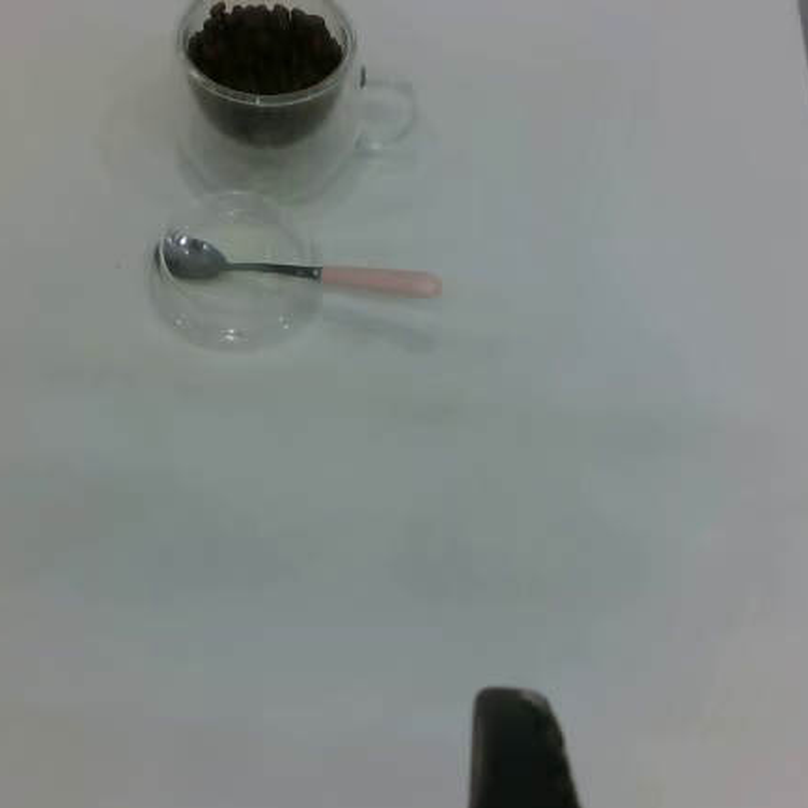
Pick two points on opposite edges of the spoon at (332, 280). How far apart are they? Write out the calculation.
Real size ≈ 14.2 cm
Edge pixels: (163, 254), (434, 296)
Size in pixels = √((434 - 163)² + (296 - 254)²) = 274 px
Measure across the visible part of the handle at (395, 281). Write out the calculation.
Real size ≈ 6.2 cm
Edge pixels: (319, 274), (440, 286)
Size in pixels = √((440 - 319)² + (286 - 274)²) = 122 px
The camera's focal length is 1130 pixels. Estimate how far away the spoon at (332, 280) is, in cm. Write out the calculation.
Distance from the camera = focal length × real size / size in pixels = 1130 × 14.2 / 274 = 58.6 cm
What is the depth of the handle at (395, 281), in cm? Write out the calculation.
Distance from the camera = focal length × real size / size in pixels = 1130 × 6.2 / 122 = 57.4 cm
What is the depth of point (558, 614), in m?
0.505
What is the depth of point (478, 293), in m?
0.589
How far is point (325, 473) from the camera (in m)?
0.535
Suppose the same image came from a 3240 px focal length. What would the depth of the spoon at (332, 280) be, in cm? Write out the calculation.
Distance from the camera = focal length × real size / size in pixels = 3240 × 14.2 / 274 = 167.9 cm
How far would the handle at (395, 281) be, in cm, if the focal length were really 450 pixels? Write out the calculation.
Distance from the camera = focal length × real size / size in pixels = 450 × 6.2 / 122 = 22.9 cm
